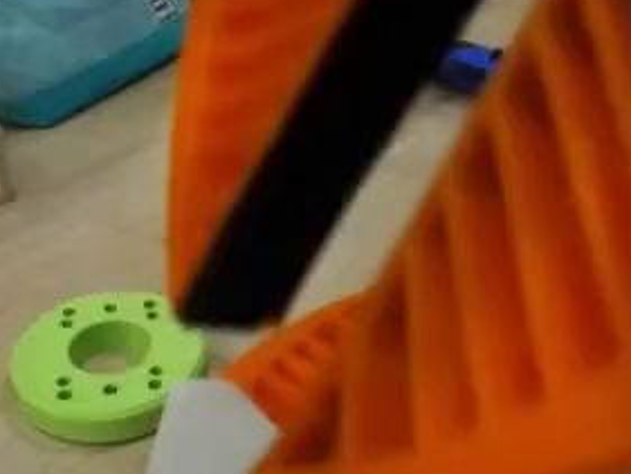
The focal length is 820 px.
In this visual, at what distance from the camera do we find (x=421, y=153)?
598 mm

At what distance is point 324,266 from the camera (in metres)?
0.480

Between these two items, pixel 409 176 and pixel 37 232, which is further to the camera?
pixel 409 176

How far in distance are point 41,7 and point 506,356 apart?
58.0cm

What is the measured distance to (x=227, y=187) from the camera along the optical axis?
0.401ft

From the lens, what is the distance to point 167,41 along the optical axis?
0.702m

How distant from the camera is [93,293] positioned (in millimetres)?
453

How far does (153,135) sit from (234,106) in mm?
491

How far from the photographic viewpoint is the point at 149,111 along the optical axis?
0.637 meters

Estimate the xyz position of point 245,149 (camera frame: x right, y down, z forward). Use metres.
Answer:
(-0.010, -0.013, 0.123)

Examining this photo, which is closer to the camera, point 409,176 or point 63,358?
point 63,358

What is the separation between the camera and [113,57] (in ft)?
2.127

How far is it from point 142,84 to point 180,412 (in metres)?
0.539

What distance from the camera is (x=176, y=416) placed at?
0.169m

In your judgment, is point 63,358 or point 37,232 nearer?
point 63,358

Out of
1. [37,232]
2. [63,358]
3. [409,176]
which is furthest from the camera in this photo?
[409,176]

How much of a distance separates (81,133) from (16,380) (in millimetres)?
272

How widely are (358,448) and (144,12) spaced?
0.629m

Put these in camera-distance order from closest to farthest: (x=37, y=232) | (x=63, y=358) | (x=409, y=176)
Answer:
1. (x=63, y=358)
2. (x=37, y=232)
3. (x=409, y=176)

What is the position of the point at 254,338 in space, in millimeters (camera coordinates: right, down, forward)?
(-31, 52, 423)

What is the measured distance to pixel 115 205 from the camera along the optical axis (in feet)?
1.730

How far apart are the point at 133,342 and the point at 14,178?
0.199 metres

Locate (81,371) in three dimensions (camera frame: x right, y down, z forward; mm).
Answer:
(-105, 61, 373)
